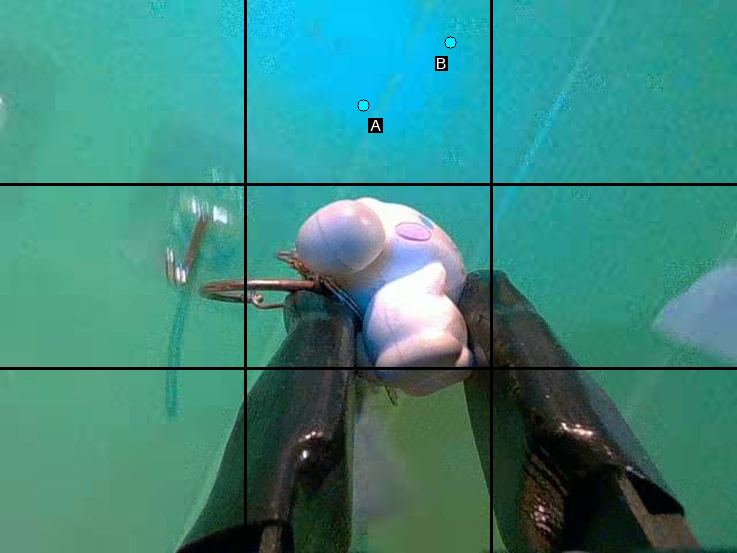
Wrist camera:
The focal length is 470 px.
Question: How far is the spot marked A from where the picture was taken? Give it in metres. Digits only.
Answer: 0.149

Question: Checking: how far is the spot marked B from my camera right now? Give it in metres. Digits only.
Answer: 0.143

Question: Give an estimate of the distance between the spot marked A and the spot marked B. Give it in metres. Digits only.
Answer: 0.033

